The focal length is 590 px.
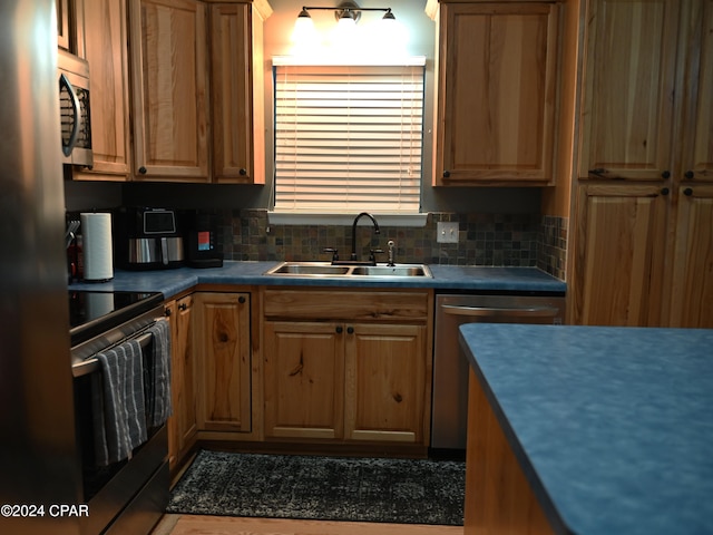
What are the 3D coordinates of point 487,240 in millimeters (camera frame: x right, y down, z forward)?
(730, -152, 3273)

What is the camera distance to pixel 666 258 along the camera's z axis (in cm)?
261

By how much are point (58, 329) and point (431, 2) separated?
2.44m

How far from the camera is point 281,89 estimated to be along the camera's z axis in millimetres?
3287

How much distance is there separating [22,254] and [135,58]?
1801 millimetres

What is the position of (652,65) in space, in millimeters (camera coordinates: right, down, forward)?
(1280, -875, 2541)

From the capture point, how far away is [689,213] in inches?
102

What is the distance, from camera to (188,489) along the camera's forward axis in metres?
2.52

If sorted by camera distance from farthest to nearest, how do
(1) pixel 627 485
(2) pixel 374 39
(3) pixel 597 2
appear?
(2) pixel 374 39 → (3) pixel 597 2 → (1) pixel 627 485

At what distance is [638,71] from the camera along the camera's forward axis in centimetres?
255

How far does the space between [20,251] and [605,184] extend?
2.31m

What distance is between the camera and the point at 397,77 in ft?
10.7

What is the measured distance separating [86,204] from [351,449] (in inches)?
70.4

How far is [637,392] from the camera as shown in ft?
3.26

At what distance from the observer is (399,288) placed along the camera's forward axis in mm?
2730

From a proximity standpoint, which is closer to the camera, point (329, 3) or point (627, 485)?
point (627, 485)

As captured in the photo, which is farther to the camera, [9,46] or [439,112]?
[439,112]

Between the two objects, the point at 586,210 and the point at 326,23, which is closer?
the point at 586,210

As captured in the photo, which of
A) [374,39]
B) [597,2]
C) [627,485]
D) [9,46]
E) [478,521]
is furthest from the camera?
[374,39]

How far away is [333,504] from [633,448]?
1.86 meters

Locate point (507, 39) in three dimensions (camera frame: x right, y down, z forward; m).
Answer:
(0.73, -1.09, 2.82)

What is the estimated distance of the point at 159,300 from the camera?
7.35 ft

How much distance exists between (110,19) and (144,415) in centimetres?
168
